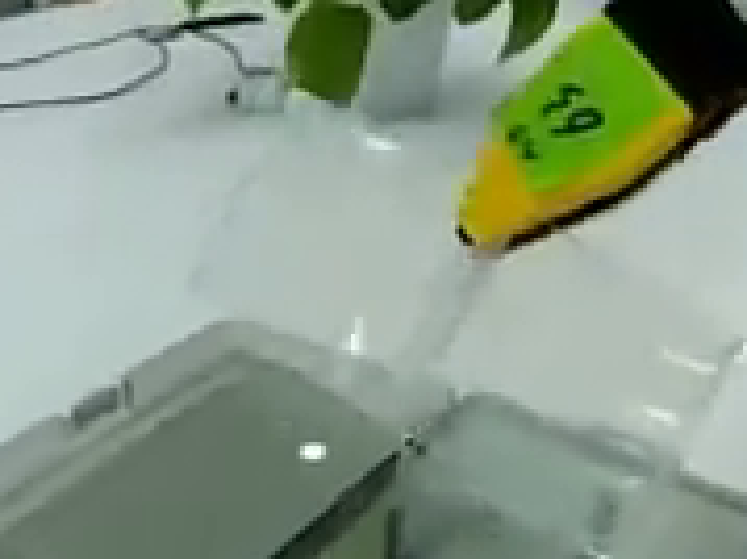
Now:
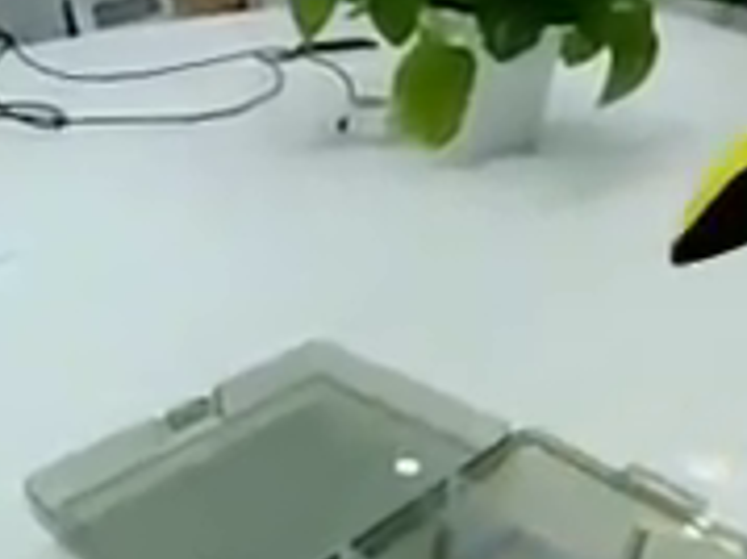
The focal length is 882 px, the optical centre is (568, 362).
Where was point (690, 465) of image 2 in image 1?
[652, 415]
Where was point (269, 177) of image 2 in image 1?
[160, 154]
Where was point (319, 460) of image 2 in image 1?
[248, 447]
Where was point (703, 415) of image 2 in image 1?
[647, 367]
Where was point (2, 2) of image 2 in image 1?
out of view
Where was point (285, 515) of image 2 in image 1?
[218, 509]
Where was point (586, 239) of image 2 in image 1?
hidden
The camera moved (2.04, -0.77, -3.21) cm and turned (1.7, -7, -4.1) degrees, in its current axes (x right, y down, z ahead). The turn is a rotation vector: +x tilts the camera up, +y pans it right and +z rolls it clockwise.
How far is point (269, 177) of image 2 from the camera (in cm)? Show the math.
Same point in image 1: (160, 154)
Lens distortion: too large to triangulate
Estimated depth ~ 64.9 cm
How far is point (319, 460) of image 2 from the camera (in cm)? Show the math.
Same point in image 1: (248, 447)
Lens distortion: too large to triangulate
Estimated depth ~ 33.7 cm
